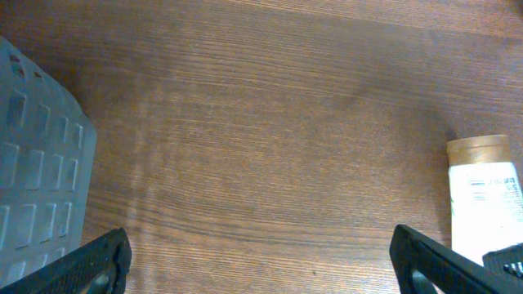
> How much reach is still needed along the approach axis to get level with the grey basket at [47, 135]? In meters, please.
Along the gripper's pointing direction, the grey basket at [47, 135] lies ahead of the fingertips by 0.112 m.
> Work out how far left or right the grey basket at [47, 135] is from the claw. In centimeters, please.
The lateral offset of the grey basket at [47, 135] from the gripper fingertips is 16.3 cm left.
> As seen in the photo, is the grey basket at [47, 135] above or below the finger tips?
In the photo, the grey basket at [47, 135] is above the finger tips.
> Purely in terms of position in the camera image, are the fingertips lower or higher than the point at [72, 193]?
The fingertips are lower in the camera image.
